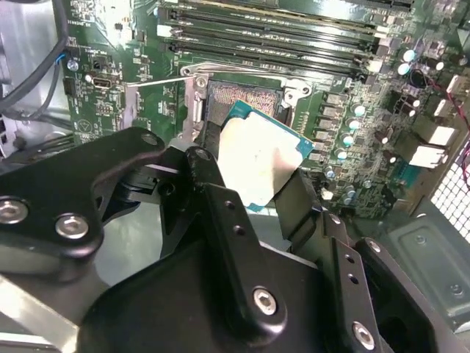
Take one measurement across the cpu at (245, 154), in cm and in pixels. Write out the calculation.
Actual span ≈ 4.1 cm
Endpoints: (219, 138), (287, 179)
Span in the image = √((287 - 219)² + (179 - 138)²) = 79 px
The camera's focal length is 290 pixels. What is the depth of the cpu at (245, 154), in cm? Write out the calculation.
Depth = focal length × actual span / span in the image = 290 × 4.1 / 79 = 15.1 cm
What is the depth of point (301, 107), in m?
0.240
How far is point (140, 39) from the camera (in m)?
0.213
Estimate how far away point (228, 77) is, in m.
0.226
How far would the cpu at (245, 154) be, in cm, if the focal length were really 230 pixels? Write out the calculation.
Depth = focal length × actual span / span in the image = 230 × 4.1 / 79 = 11.9 cm
